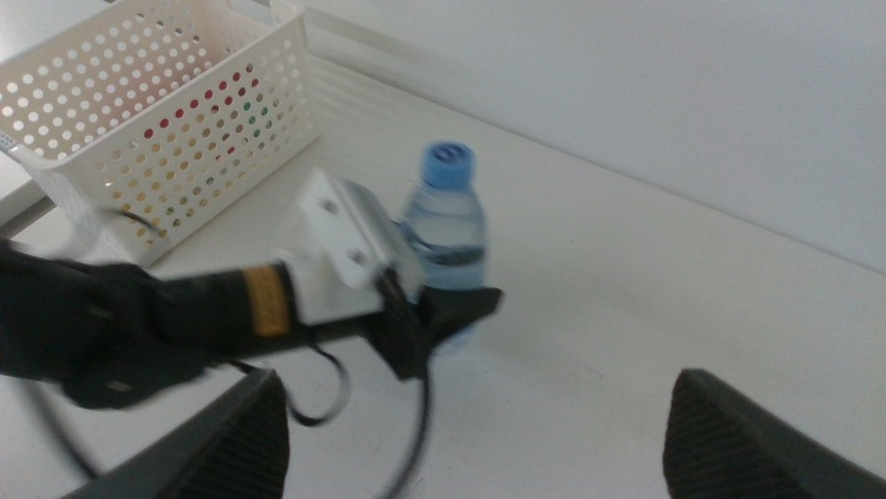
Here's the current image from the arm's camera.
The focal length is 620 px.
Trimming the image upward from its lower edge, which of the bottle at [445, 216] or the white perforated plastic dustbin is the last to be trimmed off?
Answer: The white perforated plastic dustbin
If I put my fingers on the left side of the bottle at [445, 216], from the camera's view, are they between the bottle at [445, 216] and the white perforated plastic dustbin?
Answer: Yes
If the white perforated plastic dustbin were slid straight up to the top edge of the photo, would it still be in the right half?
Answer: No
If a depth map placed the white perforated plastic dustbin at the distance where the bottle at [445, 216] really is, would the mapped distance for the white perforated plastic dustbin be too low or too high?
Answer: Too low
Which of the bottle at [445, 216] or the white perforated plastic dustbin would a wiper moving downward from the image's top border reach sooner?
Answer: The white perforated plastic dustbin
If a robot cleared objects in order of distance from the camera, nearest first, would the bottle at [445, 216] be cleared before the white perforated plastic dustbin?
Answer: Yes
